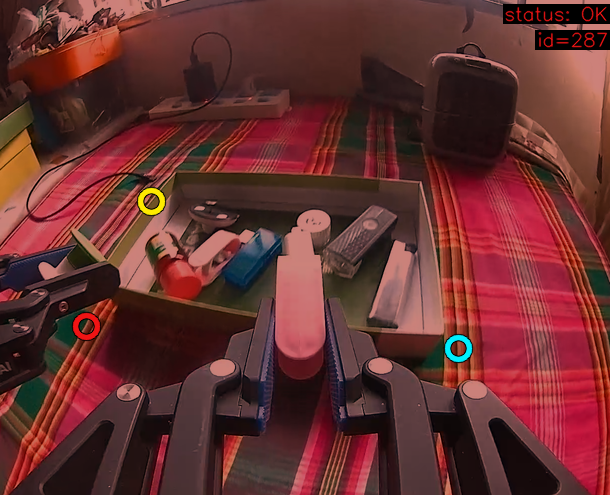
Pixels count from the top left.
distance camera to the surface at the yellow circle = 25.7 cm
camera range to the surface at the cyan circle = 18.5 cm
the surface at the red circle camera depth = 20.5 cm
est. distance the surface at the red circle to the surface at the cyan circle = 28.6 cm
